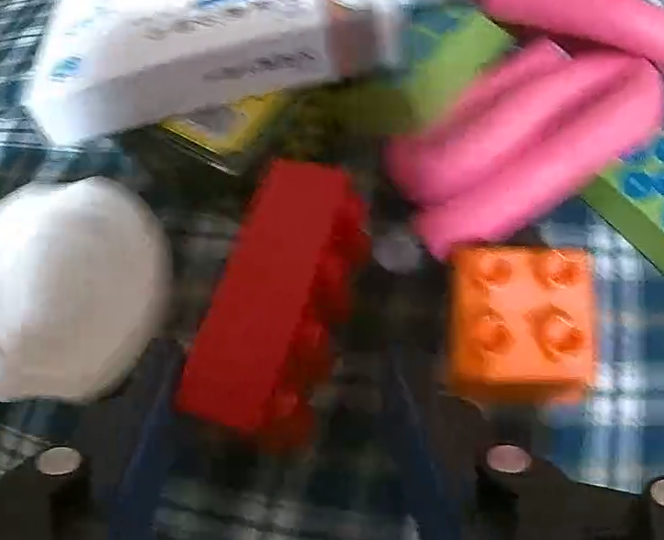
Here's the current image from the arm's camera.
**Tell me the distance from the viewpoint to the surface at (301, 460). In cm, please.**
Maybe 12.9 cm.

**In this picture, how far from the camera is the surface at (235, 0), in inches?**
I'd say 5.4 in.

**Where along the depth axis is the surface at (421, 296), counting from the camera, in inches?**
5.7 in from the camera.

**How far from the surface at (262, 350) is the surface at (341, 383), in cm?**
Around 3.5 cm.

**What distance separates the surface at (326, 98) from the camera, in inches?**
That's 6.0 in.

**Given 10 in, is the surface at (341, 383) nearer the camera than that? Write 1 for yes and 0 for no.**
1

